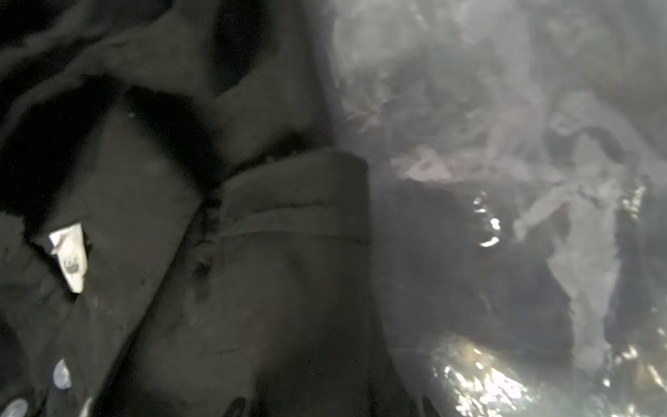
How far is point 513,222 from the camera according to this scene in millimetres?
104

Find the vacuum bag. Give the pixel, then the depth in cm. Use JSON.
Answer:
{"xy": [612, 223], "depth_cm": 9.4}

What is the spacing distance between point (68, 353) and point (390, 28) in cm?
16.2

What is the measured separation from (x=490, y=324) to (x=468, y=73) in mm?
64

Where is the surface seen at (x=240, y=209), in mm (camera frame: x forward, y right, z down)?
(112, -27, 0)

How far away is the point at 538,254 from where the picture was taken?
102 mm

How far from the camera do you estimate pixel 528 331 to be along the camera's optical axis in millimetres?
107

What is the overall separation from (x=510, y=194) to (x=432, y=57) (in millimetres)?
39

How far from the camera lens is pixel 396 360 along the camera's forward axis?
126mm

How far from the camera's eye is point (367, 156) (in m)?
0.12

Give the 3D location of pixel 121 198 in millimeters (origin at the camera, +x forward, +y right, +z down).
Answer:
(122, -67, -3)

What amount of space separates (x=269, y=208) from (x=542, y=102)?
0.07 meters

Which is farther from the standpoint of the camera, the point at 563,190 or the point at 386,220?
the point at 386,220

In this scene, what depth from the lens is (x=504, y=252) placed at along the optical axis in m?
0.11

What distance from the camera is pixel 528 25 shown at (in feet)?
0.31

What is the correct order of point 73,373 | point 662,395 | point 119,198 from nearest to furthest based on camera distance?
1. point 662,395
2. point 119,198
3. point 73,373

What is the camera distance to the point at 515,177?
0.332 ft

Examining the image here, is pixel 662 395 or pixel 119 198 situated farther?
pixel 119 198
